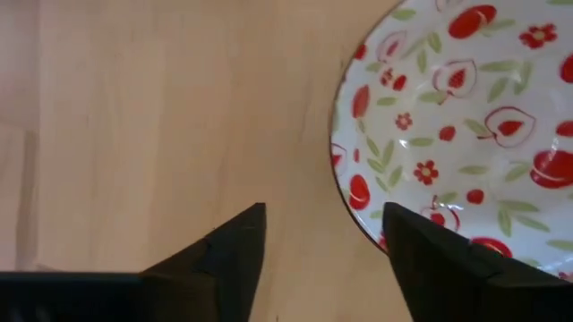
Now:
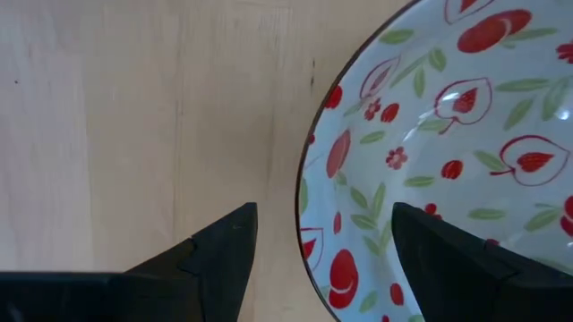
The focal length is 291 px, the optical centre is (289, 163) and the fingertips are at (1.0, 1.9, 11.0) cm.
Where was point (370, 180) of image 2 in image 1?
[382, 135]
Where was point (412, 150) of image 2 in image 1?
[416, 116]
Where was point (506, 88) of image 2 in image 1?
[487, 68]
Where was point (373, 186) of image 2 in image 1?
[385, 141]
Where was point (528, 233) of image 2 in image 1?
[506, 184]
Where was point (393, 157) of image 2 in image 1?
[401, 120]
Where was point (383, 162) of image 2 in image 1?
[393, 123]
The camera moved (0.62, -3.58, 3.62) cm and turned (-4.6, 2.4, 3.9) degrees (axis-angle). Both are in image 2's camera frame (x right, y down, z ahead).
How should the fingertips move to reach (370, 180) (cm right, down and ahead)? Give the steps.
In image 1: (382, 135)
Lens distortion: small
With the camera's turn undone = (382, 135) rotated by (4.6, -2.4, -3.9) degrees = (367, 106)
Disparity in y = 106 - 180 = -74 px
Pixels from centre = 106 - 163 = -57 px
Depth = (focal length * move down - pixels from centre * move ahead) / disparity = (291 * (-3.58) - (-57) * 3.62) / (-74) = (-1041.78 - (-206.34)) / (-74) = -835.44 / (-74) = 11.3 cm
Right of the camera = (x - centre x) * depth / focal length = (370 - 289) * 11.3 / 291 = 3.1 cm
Down from the camera = (y - centre y) * depth / focal length = (180 - 163) * 11.3 / 291 = 0.7 cm
Offset = (right, down, depth) - fingertips = (3.1, 0.7, 11.3) - (1.0, 1.9, 11.0) = (2.1, -1.2, 0.3) cm
Between the fingers? maybe
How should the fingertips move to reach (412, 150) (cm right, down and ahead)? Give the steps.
In image 1: (416, 116)
Lens distortion: small
With the camera's turn undone = (416, 116) rotated by (4.6, -2.4, -3.9) degrees = (400, 85)
Disparity in y = 85 - 150 = -65 px
Pixels from centre = 85 - 163 = -78 px
Depth = (focal length * move down - pixels from centre * move ahead) / disparity = (291 * (-3.58) - (-78) * 3.62) / (-65) = (-1041.78 - (-282.36)) / (-65) = -759.42 / (-65) = 11.7 cm
Right of the camera = (x - centre x) * depth / focal length = (412 - 289) * 11.7 / 291 = 4.9 cm
Down from the camera = (y - centre y) * depth / focal length = (150 - 163) * 11.7 / 291 = -0.5 cm
Offset = (right, down, depth) - fingertips = (4.9, -0.5, 11.7) - (1.0, 1.9, 11.0) = (3.9, -2.4, 0.7) cm
Between the fingers? no
